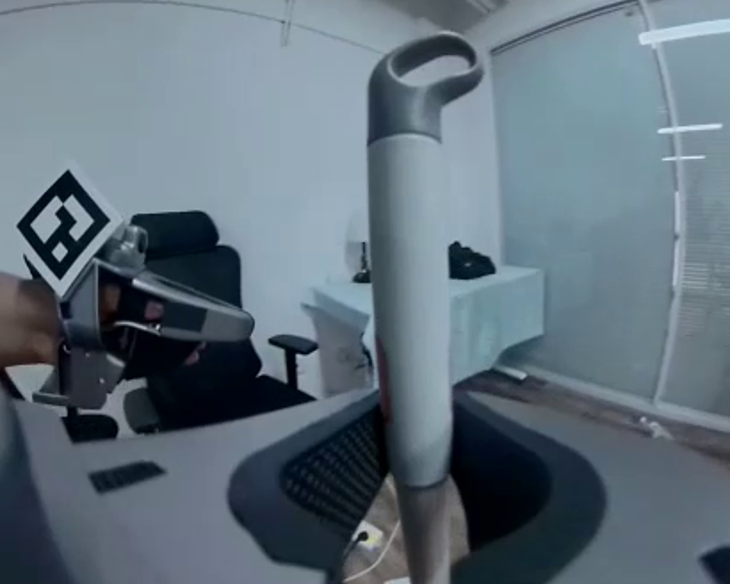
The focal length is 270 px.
Compute the norm of the vector from the surface at column 536, row 130 to the surface at column 606, row 312. [centimetres]
Answer:
The surface at column 606, row 312 lies at a distance from the surface at column 536, row 130 of about 119.4 cm.
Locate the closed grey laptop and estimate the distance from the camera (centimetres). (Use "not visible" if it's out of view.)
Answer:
not visible
